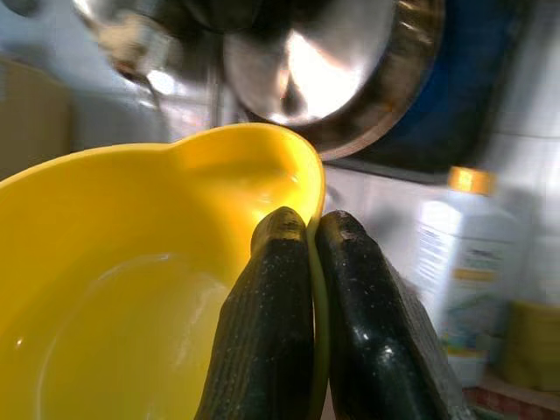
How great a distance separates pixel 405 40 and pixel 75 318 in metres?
0.377

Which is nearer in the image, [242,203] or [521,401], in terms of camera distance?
[242,203]

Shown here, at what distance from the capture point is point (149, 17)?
1.125 feet

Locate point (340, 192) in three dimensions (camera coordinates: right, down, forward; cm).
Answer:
(8.5, -1.8, 48.3)

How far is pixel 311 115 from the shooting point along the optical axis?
0.405 meters

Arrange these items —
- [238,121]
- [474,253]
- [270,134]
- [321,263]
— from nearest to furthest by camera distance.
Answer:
[321,263] < [270,134] < [474,253] < [238,121]

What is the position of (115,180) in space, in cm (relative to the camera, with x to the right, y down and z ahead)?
(-6.2, -0.9, 13.3)

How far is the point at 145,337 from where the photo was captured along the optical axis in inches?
5.30

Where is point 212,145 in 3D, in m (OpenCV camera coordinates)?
(-0.025, -0.022, 0.129)

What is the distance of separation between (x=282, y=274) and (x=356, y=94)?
34.7cm

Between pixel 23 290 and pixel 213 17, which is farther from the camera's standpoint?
pixel 213 17

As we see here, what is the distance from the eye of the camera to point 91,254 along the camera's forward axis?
0.464ft

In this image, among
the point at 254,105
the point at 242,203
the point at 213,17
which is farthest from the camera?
the point at 254,105

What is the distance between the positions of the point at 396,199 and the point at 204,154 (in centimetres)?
37.5

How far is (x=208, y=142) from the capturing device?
0.128 m

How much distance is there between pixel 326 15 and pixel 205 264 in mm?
344

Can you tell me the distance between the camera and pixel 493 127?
38.6 cm

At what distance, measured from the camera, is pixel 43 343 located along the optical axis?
13.2 cm

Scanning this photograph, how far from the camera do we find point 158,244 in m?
0.148

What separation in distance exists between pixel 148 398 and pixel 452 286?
31.6cm

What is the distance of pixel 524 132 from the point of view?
0.407 metres

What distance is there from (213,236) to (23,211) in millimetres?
68

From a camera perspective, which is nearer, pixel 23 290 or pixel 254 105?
pixel 23 290
